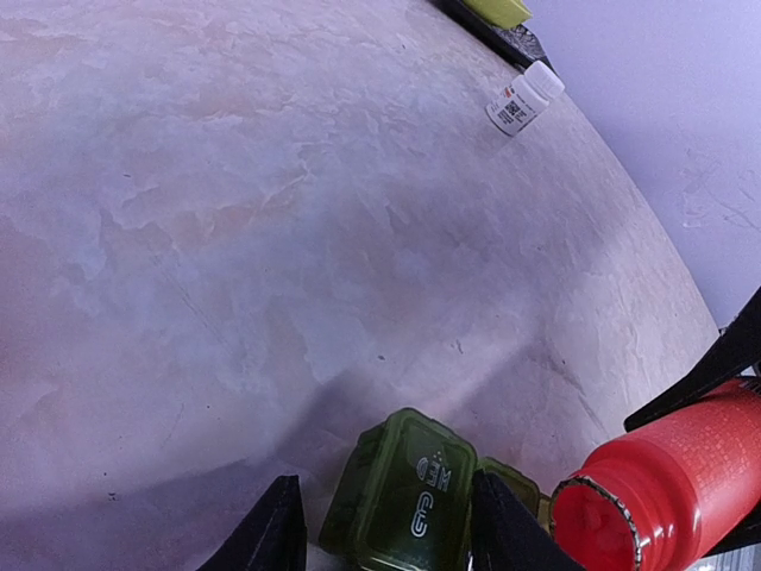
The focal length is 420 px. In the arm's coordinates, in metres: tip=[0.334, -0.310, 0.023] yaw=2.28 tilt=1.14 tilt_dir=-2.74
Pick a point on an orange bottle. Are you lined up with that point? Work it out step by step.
Orange bottle: at (656, 496)
Where the gripper would land if lowered vertically: (387, 493)
Error right in the image ≈ 0.056 m
Error up in the image ≈ -0.011 m
Image right, in the arm's axes = (cos(yaw), sin(yaw)) = (cos(2.28), sin(2.28)) = (-0.651, 0.759)
Image up, in the arm's axes = (-sin(yaw), cos(yaw)) = (-0.759, -0.651)
Move = error right × image right + error up × image up = 0.056 × (-0.651, 0.759) + (-0.011) × (-0.759, -0.651) = (-0.028, 0.050) m
Target = tip + move = (0.334, -0.310) + (-0.028, 0.050) = (0.306, -0.260) m
Length of the move = √((-0.028)² + 0.050²) = 0.057 m
Lined up (within 0.02 m)? 0.057 ≥ 0.02, so no
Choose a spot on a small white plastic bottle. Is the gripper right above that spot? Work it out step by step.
Small white plastic bottle: at (538, 88)
Where the gripper would land if lowered vertically: (387, 493)
Error right in the image ≈ 0.116 m
Error up in the image ≈ 0.255 m
Image right, in the arm's axes = (cos(yaw), sin(yaw)) = (cos(2.28), sin(2.28)) = (-0.651, 0.759)
Image up, in the arm's axes = (-sin(yaw), cos(yaw)) = (-0.759, -0.651)
Move = error right × image right + error up × image up = 0.116 × (-0.651, 0.759) + 0.255 × (-0.759, -0.651) = (-0.269, -0.078) m
Target = tip + move = (0.334, -0.310) + (-0.269, -0.078) = (0.065, -0.388) m
Length of the move = √((-0.269)² + (-0.078)²) = 0.280 m
Lined up (within 0.02 m)? 0.280 ≥ 0.02, so no
